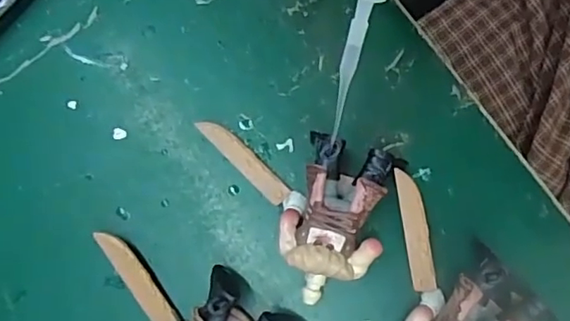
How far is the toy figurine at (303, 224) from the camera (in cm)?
21.0
